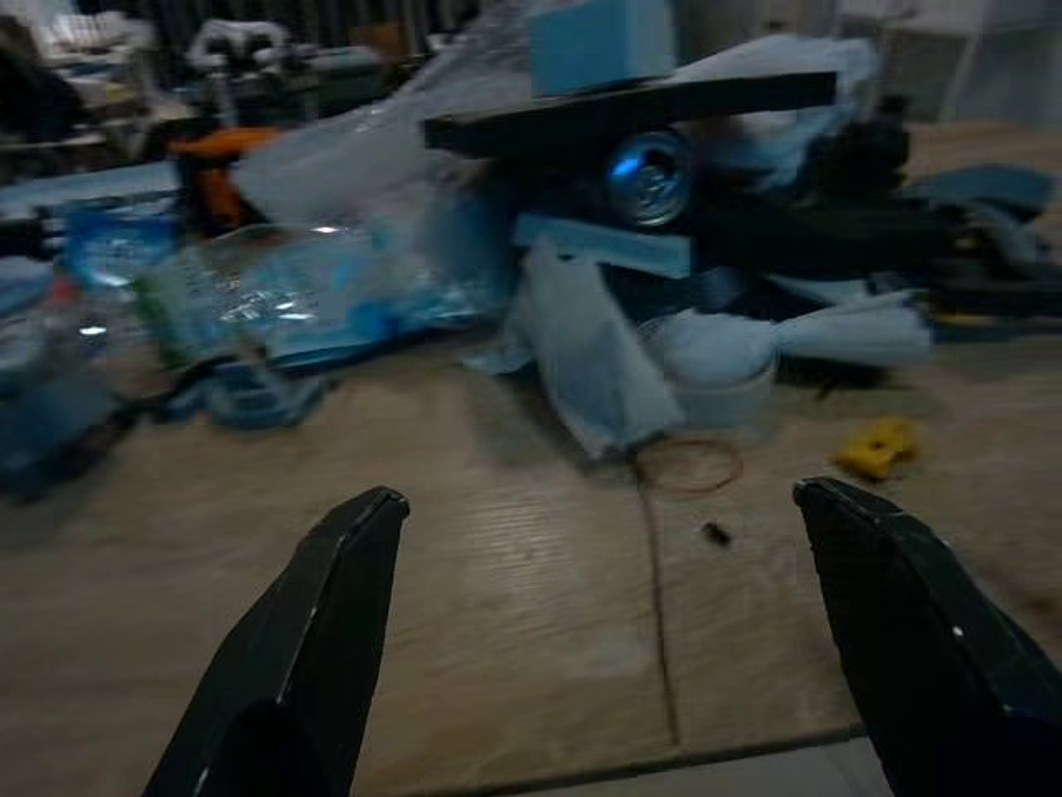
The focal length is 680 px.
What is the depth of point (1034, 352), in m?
0.398
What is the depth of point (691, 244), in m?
0.409
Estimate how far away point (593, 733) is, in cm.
22.4
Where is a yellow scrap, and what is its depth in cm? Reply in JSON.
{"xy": [876, 445], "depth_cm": 32.6}
